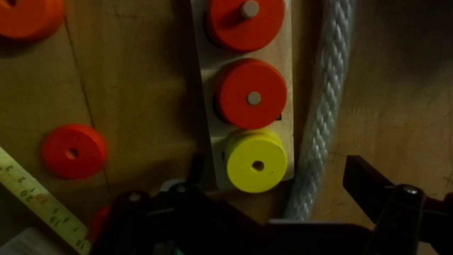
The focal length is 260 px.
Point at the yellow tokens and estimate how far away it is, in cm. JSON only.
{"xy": [256, 179], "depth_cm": 15.5}
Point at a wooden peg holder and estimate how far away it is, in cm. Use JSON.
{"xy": [287, 131], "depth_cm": 16.6}
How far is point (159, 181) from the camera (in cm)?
18.6
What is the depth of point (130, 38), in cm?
15.1
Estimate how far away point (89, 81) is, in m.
0.16
